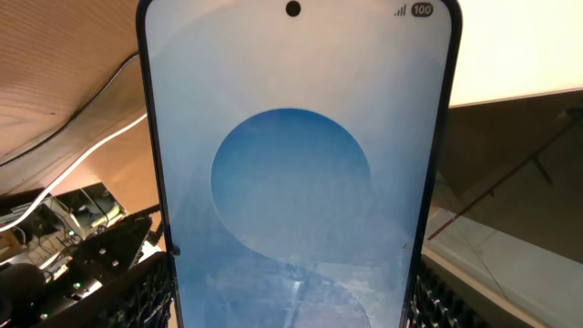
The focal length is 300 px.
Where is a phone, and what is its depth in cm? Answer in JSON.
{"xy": [298, 87], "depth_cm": 7.5}
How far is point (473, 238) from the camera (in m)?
2.045
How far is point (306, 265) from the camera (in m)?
0.090
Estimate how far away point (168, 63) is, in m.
0.074
